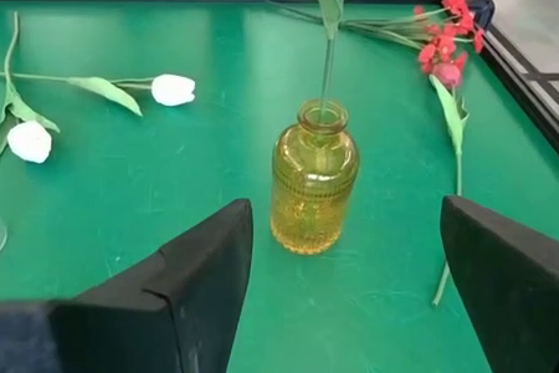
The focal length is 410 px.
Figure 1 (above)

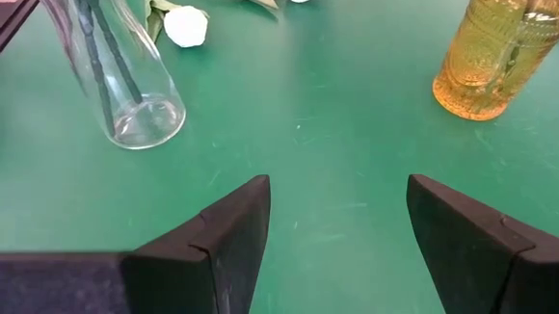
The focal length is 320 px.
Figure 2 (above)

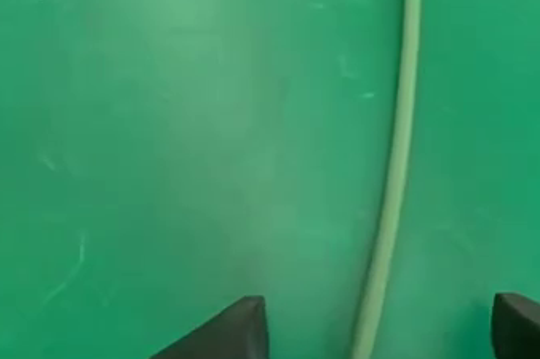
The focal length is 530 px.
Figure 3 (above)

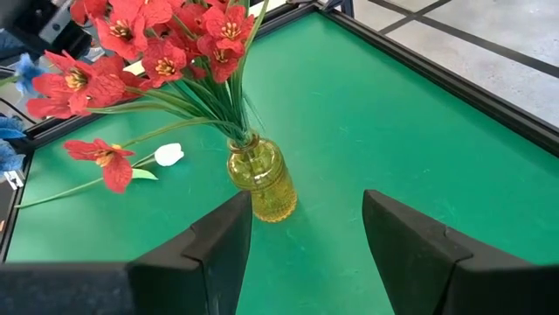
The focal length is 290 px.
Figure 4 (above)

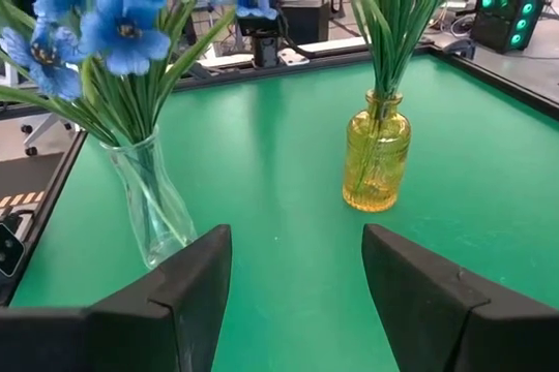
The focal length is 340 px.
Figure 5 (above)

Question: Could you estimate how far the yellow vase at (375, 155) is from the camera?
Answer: 34.0 cm.

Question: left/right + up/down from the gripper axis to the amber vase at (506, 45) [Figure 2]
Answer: 11.9 cm right, 4.2 cm up.

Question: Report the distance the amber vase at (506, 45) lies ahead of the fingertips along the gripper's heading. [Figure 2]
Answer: 11.9 cm.

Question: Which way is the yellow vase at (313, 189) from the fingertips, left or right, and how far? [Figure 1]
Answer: 0.6 cm left.

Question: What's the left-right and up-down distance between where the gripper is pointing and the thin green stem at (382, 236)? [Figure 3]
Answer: 0.1 cm right, 1.8 cm up.

